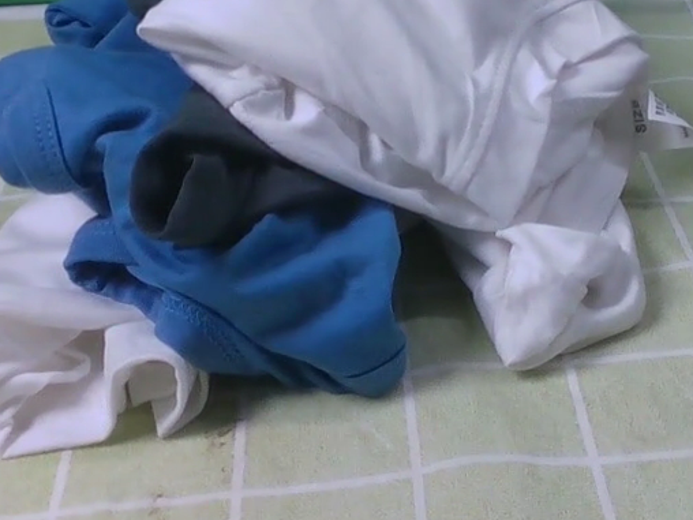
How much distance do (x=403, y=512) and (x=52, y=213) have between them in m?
0.15

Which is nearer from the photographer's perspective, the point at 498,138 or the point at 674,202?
the point at 498,138

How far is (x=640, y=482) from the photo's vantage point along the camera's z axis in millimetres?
317

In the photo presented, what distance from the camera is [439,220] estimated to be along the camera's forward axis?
1.194 ft

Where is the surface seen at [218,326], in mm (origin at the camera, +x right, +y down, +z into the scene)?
(-34, 18, 337)

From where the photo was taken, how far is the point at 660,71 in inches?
19.42

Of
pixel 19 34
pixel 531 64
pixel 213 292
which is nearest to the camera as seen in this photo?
pixel 213 292

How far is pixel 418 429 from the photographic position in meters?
0.34

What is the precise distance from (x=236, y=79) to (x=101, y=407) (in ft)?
0.32

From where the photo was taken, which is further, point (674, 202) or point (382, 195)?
point (674, 202)

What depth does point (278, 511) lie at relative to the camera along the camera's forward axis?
321 mm

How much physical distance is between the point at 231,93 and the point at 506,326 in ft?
0.34

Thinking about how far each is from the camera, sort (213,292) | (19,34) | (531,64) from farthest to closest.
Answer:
1. (19,34)
2. (531,64)
3. (213,292)

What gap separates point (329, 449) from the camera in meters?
0.34

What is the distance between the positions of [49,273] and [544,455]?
154 millimetres

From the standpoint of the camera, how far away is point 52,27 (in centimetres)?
48.3

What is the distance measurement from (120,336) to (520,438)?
11.1 cm

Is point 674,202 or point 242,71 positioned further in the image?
point 674,202

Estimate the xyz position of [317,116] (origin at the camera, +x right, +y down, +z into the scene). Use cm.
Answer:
(-0.8, -4.1, 34.7)

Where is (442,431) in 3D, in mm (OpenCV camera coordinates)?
(26, 47, 338)

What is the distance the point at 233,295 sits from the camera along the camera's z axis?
0.33m

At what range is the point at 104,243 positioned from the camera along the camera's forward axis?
1.146ft

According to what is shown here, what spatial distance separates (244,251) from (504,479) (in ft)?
0.30
